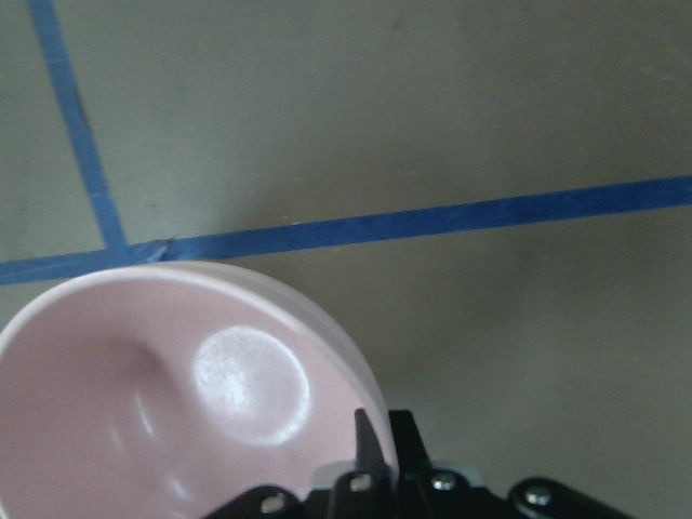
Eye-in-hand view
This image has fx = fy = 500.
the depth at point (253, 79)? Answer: 173 mm
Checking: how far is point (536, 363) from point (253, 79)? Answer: 145 mm
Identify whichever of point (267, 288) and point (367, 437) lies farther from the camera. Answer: point (267, 288)
